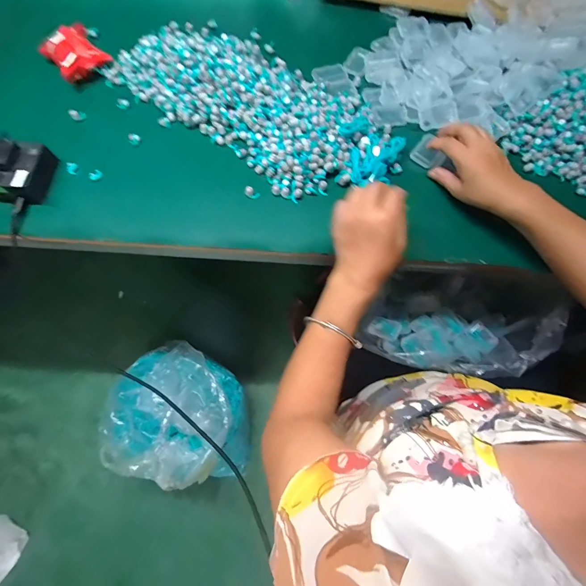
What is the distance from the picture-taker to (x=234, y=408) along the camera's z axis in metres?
0.847

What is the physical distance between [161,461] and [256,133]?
0.642 m

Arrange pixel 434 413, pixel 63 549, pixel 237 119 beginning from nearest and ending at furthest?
pixel 434 413, pixel 237 119, pixel 63 549

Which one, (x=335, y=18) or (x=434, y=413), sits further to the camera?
(x=335, y=18)

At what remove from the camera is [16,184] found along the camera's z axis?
40.1cm

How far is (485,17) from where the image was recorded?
51.9 cm

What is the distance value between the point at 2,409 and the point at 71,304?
0.389 m

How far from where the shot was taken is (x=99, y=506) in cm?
92.9

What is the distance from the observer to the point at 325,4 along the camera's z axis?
0.585 m

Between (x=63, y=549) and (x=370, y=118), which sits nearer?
(x=370, y=118)

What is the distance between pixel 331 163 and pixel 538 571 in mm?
428

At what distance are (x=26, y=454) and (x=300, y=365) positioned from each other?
114.4cm

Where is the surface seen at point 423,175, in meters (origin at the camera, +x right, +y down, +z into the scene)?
(0.193, -0.174, 0.448)

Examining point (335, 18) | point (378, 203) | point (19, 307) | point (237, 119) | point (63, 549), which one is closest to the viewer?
point (378, 203)

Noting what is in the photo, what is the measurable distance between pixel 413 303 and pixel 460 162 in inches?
10.30

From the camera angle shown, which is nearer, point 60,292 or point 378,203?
point 378,203

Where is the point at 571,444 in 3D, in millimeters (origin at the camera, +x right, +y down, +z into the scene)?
(208, 113, 225)

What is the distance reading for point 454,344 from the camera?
1.804ft

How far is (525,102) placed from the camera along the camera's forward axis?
0.459m

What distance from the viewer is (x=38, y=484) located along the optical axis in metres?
0.907

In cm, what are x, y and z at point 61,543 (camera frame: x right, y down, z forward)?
(-69.2, 74.9, 90.4)

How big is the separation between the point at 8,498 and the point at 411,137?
1.431 meters

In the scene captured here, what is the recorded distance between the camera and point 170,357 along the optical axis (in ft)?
2.589
